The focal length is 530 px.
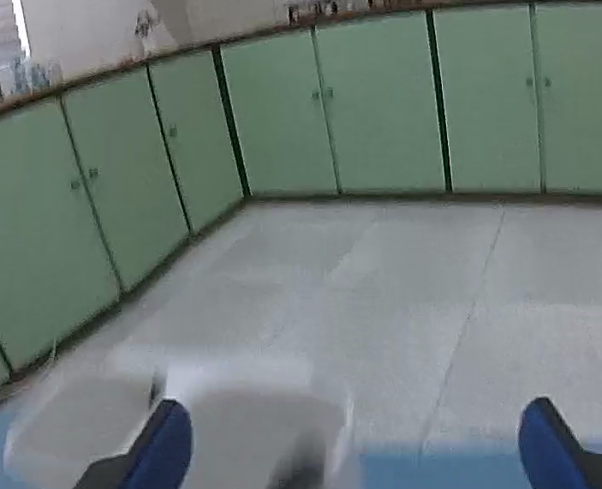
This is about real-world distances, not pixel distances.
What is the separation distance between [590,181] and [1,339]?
202.6 cm

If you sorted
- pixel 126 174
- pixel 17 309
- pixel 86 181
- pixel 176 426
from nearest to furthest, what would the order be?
pixel 176 426, pixel 17 309, pixel 86 181, pixel 126 174

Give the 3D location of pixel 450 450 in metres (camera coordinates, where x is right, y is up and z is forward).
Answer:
(0.091, -0.127, 0.299)

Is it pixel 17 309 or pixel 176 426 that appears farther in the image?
pixel 17 309

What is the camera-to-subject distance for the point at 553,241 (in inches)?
61.57

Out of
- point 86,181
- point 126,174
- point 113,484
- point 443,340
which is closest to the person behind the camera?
point 113,484

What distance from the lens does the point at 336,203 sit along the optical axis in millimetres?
2250

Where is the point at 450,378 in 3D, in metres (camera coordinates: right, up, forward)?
(0.329, -0.295, 1.103)

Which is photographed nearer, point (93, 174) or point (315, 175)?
point (93, 174)

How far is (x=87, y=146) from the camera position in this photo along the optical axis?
1.58 metres

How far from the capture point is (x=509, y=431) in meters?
0.92

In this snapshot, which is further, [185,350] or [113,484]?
[185,350]

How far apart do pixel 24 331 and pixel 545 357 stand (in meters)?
1.43

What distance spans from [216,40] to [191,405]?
2.19 metres

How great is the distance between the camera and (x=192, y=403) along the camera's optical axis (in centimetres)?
20.9

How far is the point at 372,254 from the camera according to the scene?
5.688ft

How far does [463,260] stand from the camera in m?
1.56

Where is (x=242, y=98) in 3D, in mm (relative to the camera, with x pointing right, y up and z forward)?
(-260, 635, 2220)

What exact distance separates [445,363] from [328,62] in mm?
1305

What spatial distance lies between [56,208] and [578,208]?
1787mm

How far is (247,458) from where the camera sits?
0.622ft

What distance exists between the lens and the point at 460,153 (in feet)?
6.24

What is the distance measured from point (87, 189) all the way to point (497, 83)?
1432 millimetres
